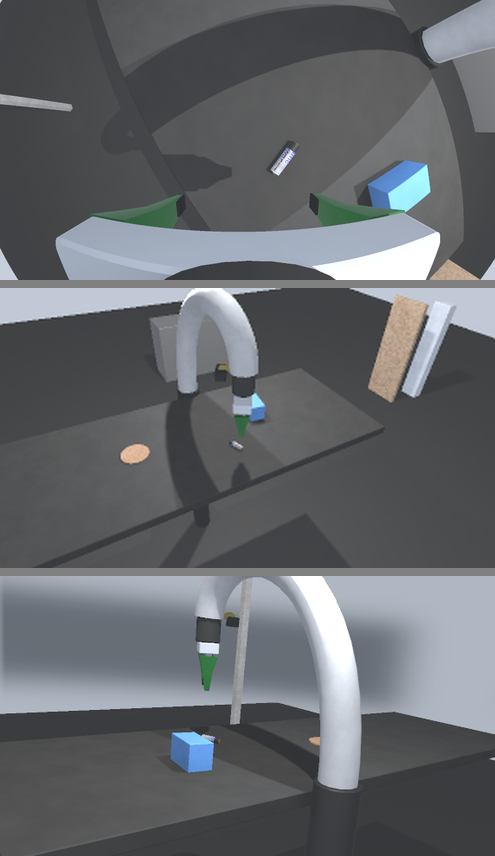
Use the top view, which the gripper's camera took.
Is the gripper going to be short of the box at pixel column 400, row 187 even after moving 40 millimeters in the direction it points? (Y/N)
Y
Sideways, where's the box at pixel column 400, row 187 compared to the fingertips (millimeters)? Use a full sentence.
Relative to the jaws, the side-to-side position of the box at pixel column 400, row 187 is 219 millimeters right.
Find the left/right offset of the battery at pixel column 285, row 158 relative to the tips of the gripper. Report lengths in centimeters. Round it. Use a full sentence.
The left-right offset of the battery at pixel column 285, row 158 with respect to the end effector is 5 centimeters right.
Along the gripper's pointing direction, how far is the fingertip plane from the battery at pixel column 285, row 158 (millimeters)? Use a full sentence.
The forward offset of the battery at pixel column 285, row 158 from the gripper's fingertips along the gripper's axis is 114 millimeters.
